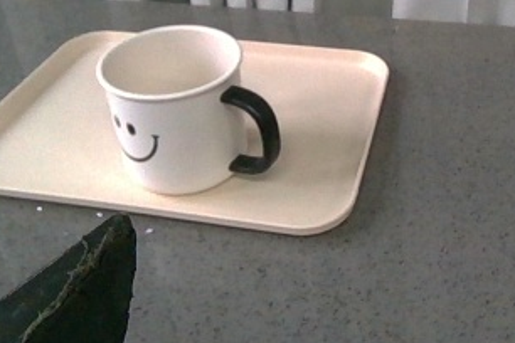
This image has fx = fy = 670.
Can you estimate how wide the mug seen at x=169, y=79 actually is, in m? 0.094 m
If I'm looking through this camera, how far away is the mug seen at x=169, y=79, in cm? 50.1 cm
